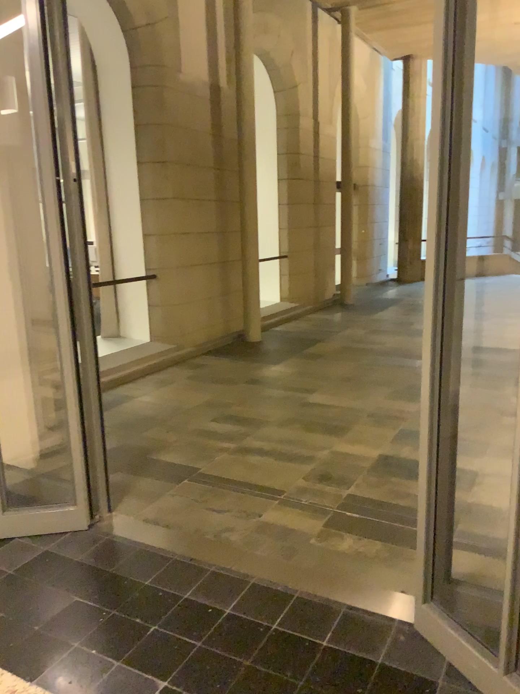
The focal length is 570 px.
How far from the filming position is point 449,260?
1.83 meters

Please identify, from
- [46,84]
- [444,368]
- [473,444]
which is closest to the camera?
[444,368]

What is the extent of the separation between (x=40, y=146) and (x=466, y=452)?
120 inches

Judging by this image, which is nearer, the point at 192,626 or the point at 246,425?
the point at 192,626

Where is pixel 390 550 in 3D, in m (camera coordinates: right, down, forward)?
(0.60, 0.96, 2.62)

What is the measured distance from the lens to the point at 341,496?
123 inches

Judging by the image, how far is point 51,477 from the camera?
11.1ft

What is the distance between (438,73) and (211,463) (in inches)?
102

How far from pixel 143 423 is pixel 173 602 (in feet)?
7.14

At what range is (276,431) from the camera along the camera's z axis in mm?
4105

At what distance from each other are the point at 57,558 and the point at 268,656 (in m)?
1.14

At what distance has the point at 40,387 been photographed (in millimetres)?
3707

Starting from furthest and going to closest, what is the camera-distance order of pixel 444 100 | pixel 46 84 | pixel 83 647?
1. pixel 46 84
2. pixel 83 647
3. pixel 444 100

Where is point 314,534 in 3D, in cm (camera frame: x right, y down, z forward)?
(27, 93, 276)

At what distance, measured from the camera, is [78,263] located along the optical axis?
2648mm

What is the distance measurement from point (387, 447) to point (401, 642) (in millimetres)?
1817

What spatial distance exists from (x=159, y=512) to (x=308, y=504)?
783 mm

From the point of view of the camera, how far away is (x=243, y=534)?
2.77 meters

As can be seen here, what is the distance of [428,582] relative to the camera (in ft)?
7.04

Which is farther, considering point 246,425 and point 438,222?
point 246,425

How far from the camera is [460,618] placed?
2.14m

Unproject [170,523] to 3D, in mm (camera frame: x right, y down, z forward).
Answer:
(-442, 920, 2877)

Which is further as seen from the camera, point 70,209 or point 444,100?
point 70,209
